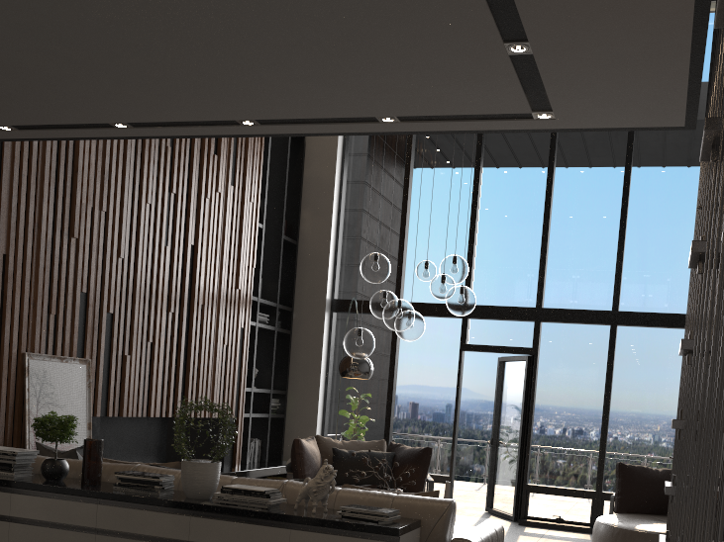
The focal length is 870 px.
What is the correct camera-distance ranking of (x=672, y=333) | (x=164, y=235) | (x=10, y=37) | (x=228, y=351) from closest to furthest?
(x=10, y=37) < (x=164, y=235) < (x=228, y=351) < (x=672, y=333)

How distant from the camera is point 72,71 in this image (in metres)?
4.08

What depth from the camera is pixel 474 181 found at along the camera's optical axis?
34.6 ft

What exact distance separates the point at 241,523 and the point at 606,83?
2672mm

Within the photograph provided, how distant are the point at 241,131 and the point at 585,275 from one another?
6.23 metres

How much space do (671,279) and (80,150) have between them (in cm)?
633

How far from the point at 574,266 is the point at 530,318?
0.78m

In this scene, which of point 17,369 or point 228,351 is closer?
point 17,369

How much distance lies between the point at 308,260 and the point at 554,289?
3004mm

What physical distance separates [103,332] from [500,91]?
429 centimetres

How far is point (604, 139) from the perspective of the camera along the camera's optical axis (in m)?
10.2

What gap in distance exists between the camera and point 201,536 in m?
4.40

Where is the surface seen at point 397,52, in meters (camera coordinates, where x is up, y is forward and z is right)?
(0.82, 3.54, 0.14)

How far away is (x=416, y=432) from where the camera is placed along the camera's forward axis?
1038 cm

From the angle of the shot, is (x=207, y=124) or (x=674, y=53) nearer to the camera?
(x=674, y=53)

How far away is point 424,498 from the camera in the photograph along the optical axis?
4509 mm

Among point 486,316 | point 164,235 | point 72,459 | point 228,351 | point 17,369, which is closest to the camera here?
point 72,459

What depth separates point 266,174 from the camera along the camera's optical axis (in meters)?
10.2

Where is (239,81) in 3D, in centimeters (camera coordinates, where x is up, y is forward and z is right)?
(80, 401, -53)

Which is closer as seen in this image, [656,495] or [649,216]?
[656,495]

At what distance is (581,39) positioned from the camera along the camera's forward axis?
3266 mm

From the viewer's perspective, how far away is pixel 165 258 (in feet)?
25.8

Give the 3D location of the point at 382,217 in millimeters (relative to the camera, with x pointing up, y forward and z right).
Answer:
(640, 10978, 258)
